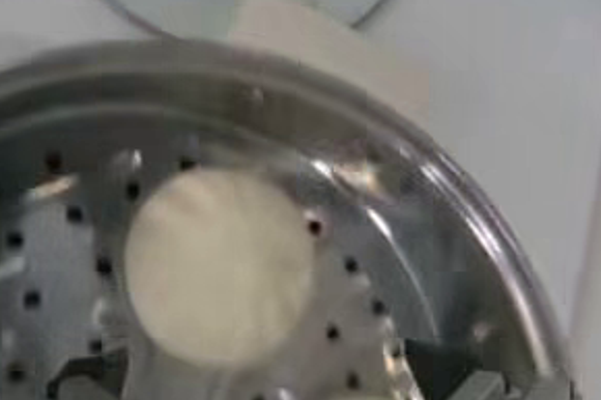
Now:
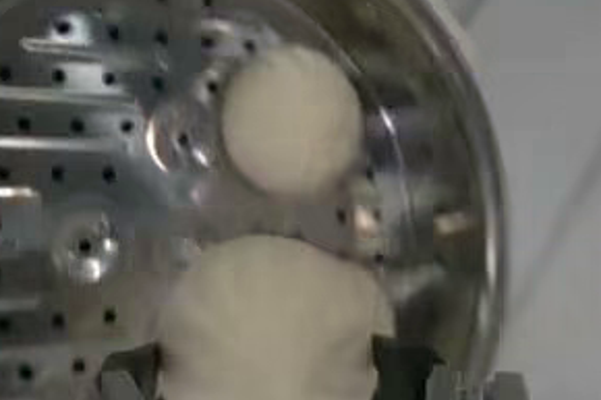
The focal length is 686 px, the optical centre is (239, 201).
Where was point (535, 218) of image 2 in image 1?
[581, 141]
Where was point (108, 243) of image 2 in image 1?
out of view
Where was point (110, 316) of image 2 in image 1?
out of view
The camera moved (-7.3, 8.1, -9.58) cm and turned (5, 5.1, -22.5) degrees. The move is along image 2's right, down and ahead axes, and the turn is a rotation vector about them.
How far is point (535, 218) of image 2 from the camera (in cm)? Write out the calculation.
Same point in image 1: (581, 141)
Lens distortion: small
With the camera's turn undone = (581, 141) rotated by (-5, -5.1, 22.5) degrees = (496, 320)
Shift in y = 320 - 218 = 102 px
Pixels from centre = 320 - 201 = 119 px
Depth = (focal length * move down - pixels from centre * move ahead) / shift = (686 * 8.1 - 119 * (-9.58)) / 102 = (5556.6 - (-1140.02)) / 102 = 6696.62 / 102 = 65.7 cm
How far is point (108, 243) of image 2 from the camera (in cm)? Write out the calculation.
Same point in image 1: out of view, so can't triangulate
Estimated depth: about 33.3 cm
